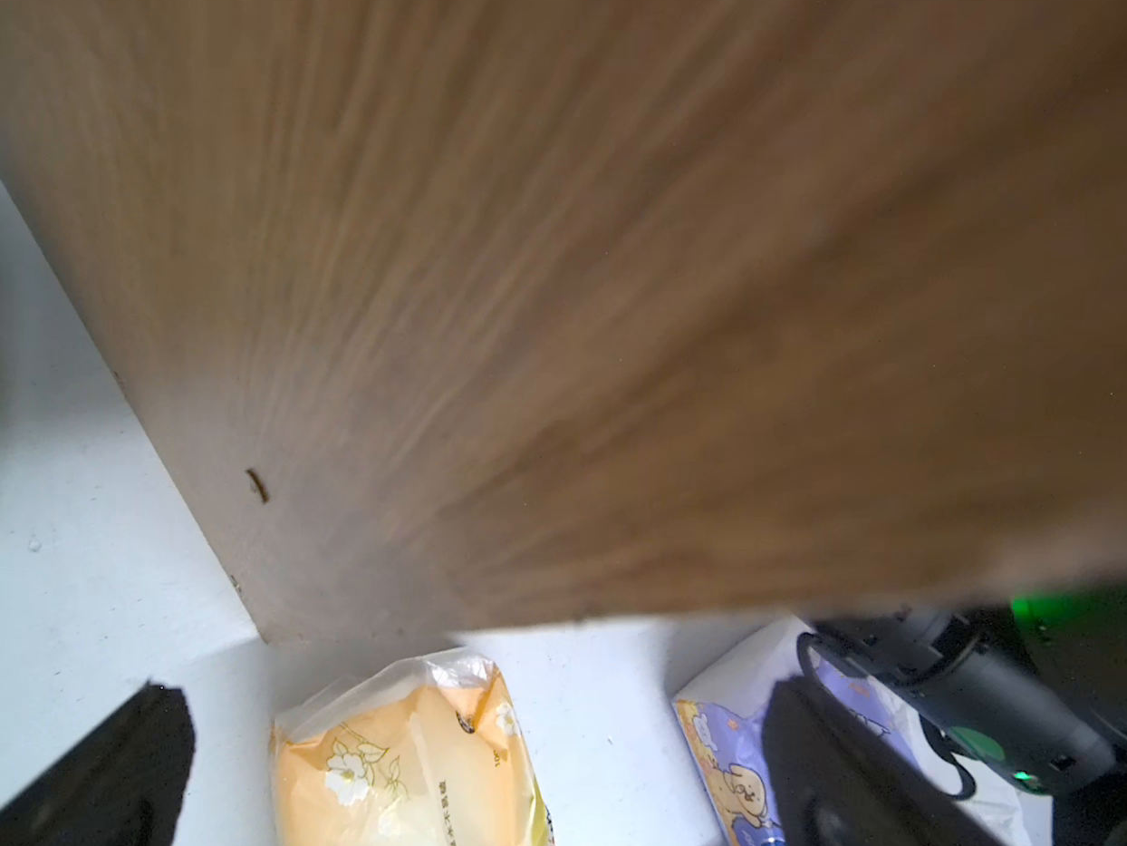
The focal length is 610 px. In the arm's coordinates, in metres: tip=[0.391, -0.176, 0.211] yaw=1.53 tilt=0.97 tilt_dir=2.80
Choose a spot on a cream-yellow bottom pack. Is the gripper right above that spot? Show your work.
Cream-yellow bottom pack: at (411, 814)
Spot straight below the gripper: (297, 682)
Offset right in the picture: about 0.042 m
Offset up in the picture: about -0.041 m
Picture right, in the arm's axes = (cos(yaw), sin(yaw)) = (cos(1.53), sin(1.53)) = (0.041, 0.999)
Picture up, in the arm's axes = (-sin(yaw), cos(yaw)) = (-0.999, 0.041)
Move = offset right * picture right + offset up * picture up = 0.042 * (0.041, 0.999) + (-0.041) * (-0.999, 0.041) = (0.043, 0.040) m
Target = tip + move = (0.391, -0.176) + (0.043, 0.040) = (0.434, -0.136) m
Distance to move = sqrt(0.043^2 + 0.040^2) = 0.059 m
Lined up (within 0.02 m)? 0.059 >= 0.02, so no
